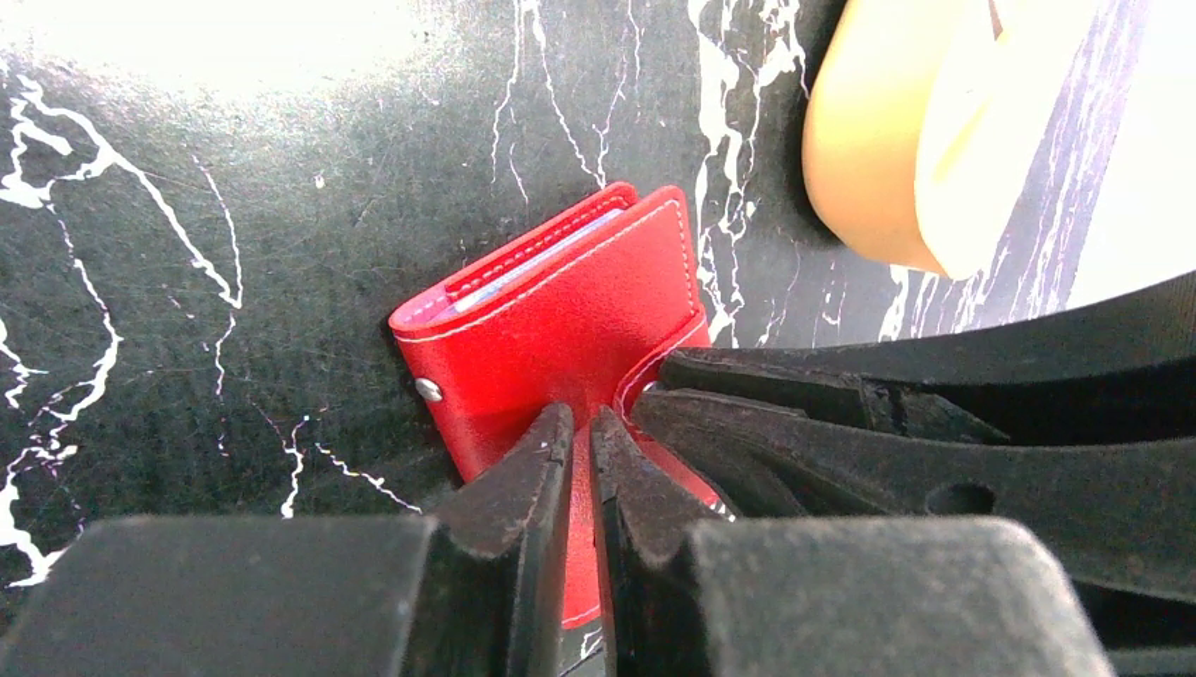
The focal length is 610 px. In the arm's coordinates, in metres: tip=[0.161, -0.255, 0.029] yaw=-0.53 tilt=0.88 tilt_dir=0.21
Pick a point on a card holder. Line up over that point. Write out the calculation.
Card holder: pixel (554, 323)
Where the gripper would land: (537, 397)
Gap right in the image ≈ -0.007 m (as if seen from straight overhead; perspective puts the point's pixel right of the landing spot)
Gap up in the image ≈ 0.025 m
Image right, in the arm's axes = (cos(yaw), sin(yaw)) = (cos(-0.53), sin(-0.53)) = (0.863, -0.506)
Image up, in the arm's axes = (-sin(yaw), cos(yaw)) = (0.506, 0.863)
Move = gap right · image right + gap up · image up = -0.007 · (0.863, -0.506) + 0.025 · (0.506, 0.863) = (0.007, 0.025) m
Target = tip + move = (0.161, -0.255) + (0.007, 0.025) = (0.168, -0.230) m
Length of the move = √(0.007² + 0.025²) = 0.026 m
Already lined up (within 0.02 m)? 0.026 ≥ 0.02, so no
